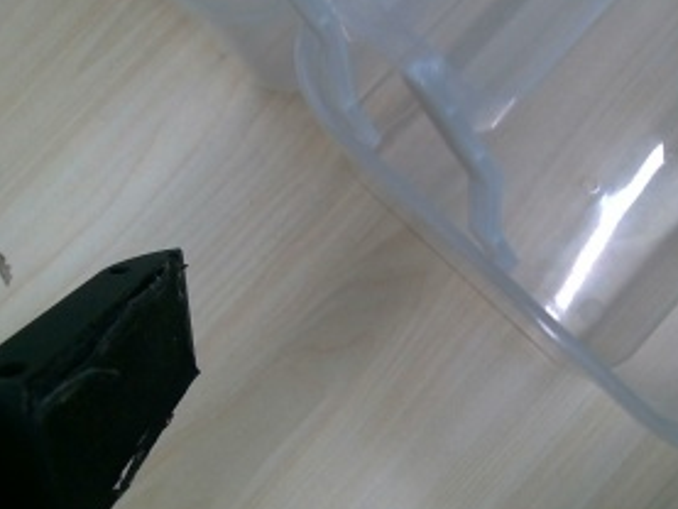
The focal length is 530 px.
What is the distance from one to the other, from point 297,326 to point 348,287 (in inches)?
1.17

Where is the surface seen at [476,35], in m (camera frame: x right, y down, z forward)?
(0.067, -0.107, 0.251)

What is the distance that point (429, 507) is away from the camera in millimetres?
242

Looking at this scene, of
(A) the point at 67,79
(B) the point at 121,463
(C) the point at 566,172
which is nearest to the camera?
(B) the point at 121,463

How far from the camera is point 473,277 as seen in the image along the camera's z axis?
0.245 m

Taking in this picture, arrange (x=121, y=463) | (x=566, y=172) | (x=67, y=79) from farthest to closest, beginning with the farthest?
(x=67, y=79)
(x=566, y=172)
(x=121, y=463)

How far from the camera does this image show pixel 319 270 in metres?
0.251

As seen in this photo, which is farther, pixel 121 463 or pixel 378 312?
pixel 378 312

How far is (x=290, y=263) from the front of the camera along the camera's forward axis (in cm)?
25.2

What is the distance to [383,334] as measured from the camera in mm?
247

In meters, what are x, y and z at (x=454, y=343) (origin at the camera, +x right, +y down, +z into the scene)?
(0.054, 0.042, 0.244)

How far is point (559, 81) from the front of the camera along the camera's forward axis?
246 millimetres

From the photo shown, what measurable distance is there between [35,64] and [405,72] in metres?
0.177

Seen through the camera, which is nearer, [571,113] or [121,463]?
[121,463]

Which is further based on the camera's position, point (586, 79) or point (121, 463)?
point (586, 79)

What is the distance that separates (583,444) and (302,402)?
0.132 meters

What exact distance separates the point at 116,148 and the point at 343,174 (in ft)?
0.356

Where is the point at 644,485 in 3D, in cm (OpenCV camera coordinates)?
(14.2, 10.8, 23.3)

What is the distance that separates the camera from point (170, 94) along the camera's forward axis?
262mm

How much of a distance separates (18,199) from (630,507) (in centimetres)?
31.9

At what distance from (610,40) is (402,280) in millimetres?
157

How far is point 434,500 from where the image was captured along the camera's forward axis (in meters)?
0.242

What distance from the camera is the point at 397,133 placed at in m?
0.251
